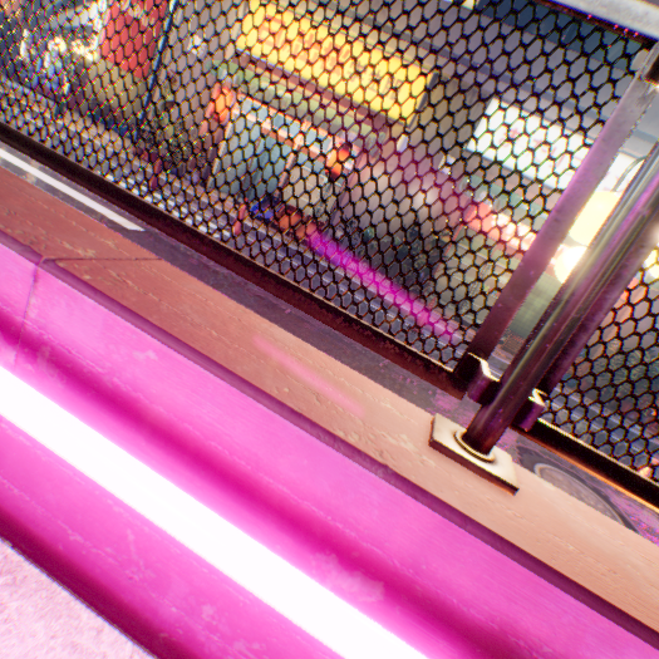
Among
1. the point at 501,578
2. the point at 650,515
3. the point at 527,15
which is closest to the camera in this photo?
the point at 501,578

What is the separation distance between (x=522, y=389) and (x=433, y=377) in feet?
1.07

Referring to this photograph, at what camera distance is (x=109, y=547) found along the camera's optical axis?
1.23 metres

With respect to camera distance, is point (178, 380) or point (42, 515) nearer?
point (178, 380)

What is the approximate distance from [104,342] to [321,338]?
4.45 meters

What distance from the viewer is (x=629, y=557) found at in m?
1.05

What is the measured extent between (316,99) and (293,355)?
39.6 feet

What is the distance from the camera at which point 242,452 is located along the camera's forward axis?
1.02 metres

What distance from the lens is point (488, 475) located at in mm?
1080

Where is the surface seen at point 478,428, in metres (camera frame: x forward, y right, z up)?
(1.13, 0.43, -0.28)

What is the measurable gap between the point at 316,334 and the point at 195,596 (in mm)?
4474

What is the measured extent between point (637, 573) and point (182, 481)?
1.21 metres

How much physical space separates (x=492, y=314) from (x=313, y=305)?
601mm

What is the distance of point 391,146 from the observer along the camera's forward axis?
11.0 metres

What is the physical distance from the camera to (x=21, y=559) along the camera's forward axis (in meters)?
1.15

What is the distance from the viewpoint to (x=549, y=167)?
32.3 ft

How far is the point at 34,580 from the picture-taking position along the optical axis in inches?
43.9

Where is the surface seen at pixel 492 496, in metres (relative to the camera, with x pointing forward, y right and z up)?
(1.02, 0.43, -0.44)

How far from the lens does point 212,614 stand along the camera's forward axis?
115cm

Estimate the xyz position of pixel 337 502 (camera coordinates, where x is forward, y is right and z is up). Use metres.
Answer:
(0.97, 0.02, -0.42)

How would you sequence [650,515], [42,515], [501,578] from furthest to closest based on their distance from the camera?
[650,515] → [42,515] → [501,578]

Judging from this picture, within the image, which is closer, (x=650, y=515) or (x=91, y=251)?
(x=91, y=251)

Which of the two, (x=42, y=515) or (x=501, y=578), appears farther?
(x=42, y=515)
